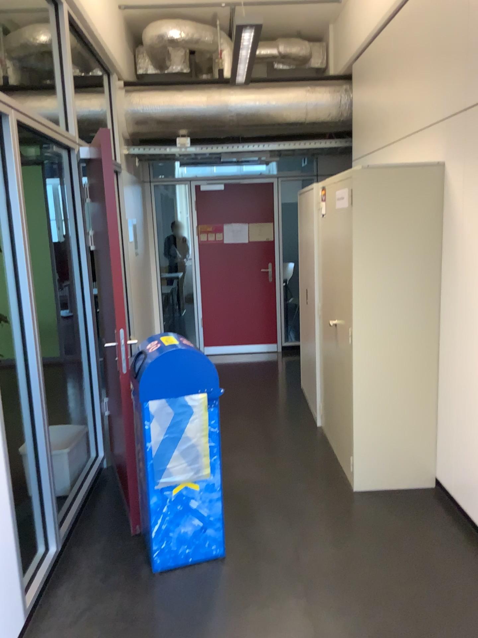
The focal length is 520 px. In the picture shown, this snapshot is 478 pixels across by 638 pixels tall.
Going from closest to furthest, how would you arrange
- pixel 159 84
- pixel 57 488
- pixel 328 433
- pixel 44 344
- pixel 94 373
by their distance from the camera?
1. pixel 57 488
2. pixel 44 344
3. pixel 94 373
4. pixel 328 433
5. pixel 159 84

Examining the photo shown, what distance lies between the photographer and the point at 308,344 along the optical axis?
4453mm

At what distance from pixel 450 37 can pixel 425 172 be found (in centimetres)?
67

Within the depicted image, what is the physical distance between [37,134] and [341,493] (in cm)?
257

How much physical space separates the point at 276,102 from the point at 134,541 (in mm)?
3928

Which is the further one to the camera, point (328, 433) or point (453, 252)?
point (328, 433)

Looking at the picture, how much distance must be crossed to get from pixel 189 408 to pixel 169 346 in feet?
1.00

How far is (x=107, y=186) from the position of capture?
9.54ft

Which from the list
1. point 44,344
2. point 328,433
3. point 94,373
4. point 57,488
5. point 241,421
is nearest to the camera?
point 57,488

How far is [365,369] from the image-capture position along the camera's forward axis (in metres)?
3.07

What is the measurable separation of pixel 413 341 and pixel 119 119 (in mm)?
3345

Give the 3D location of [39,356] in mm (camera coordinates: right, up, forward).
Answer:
(-1215, -272, 3215)

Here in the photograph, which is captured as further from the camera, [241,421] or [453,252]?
[241,421]

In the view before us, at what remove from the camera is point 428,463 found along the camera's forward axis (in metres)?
3.20

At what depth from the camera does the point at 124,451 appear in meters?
2.82

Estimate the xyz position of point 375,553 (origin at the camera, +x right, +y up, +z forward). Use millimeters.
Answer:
(671, -1173, 2551)

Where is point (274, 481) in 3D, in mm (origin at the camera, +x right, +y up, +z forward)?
(224, -1055, 3277)

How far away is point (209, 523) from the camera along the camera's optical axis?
8.44 ft

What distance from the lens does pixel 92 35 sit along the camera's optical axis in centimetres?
374

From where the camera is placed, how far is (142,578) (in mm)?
2445

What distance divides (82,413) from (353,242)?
2053 mm

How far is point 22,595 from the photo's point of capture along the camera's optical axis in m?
2.16

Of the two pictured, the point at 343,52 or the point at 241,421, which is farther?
the point at 343,52
